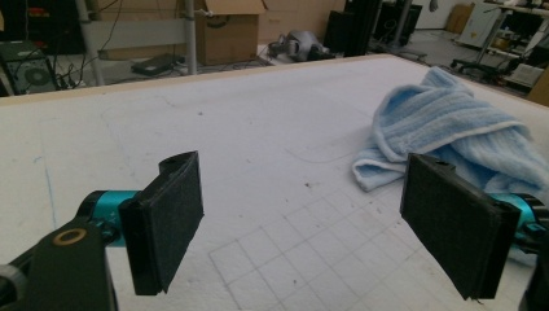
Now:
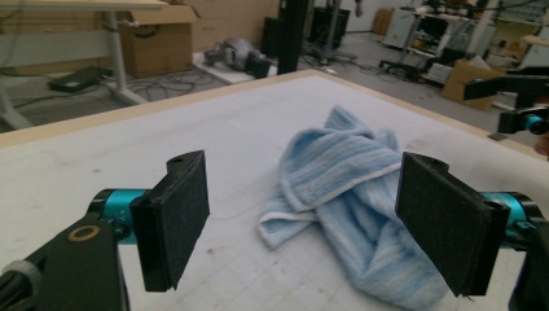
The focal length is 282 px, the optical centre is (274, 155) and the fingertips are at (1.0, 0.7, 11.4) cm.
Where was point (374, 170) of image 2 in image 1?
[479, 126]
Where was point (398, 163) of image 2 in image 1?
[508, 122]
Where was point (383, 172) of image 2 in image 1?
[490, 130]
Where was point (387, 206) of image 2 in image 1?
[497, 159]
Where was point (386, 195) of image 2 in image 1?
[492, 151]
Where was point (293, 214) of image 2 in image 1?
[387, 163]
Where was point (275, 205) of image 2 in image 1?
[368, 154]
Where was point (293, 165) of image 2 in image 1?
[386, 120]
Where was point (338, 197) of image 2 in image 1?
[436, 151]
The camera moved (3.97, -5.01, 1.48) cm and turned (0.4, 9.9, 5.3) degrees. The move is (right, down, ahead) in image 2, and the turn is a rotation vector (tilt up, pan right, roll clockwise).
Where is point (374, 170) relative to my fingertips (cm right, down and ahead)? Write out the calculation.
Same point in image 1: (479, 126)
Lens distortion: small
Corrected for the turn = (479, 126) rotated by (-0.4, -9.9, -5.3) degrees = (409, 116)
Disparity in y = 116 - 170 = -54 px
Pixels from centre = 116 - 155 = -39 px
Depth = (focal length * move down - pixels from centre * move ahead) / disparity = (282 * (-5.01) - (-39) * 1.48) / (-54) = (-1412.82 - (-57.72)) / (-54) = -1355.1 / (-54) = 25.1 cm
Right of the camera = (x - centre x) * depth / focal length = (374 - 274) * 25.1 / 282 = 8.9 cm
Down from the camera = (y - centre y) * depth / focal length = (170 - 155) * 25.1 / 282 = 1.3 cm
Offset = (right, down, depth) - fingertips = (8.9, 1.3, 25.1) - (1.0, 0.7, 11.4) = (7.9, 0.6, 13.7) cm
Would the fingertips close on that exact spot? no
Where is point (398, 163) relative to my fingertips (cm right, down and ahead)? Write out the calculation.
Same point in image 1: (508, 122)
Lens distortion: small
Corrected for the turn = (508, 122) rotated by (-0.4, -9.9, -5.3) degrees = (432, 111)
Disparity in y = 111 - 163 = -52 px
Pixels from centre = 111 - 155 = -44 px
Depth = (focal length * move down - pixels from centre * move ahead) / disparity = (282 * (-5.01) - (-44) * 1.48) / (-52) = (-1412.82 - (-65.12)) / (-52) = -1347.7 / (-52) = 25.9 cm
Right of the camera = (x - centre x) * depth / focal length = (398 - 274) * 25.9 / 282 = 11.4 cm
Down from the camera = (y - centre y) * depth / focal length = (163 - 155) * 25.9 / 282 = 0.7 cm
Offset = (right, down, depth) - fingertips = (11.4, 0.7, 25.9) - (1.0, 0.7, 11.4) = (10.4, 0.0, 14.5) cm
Would the fingertips close on that exact spot? no
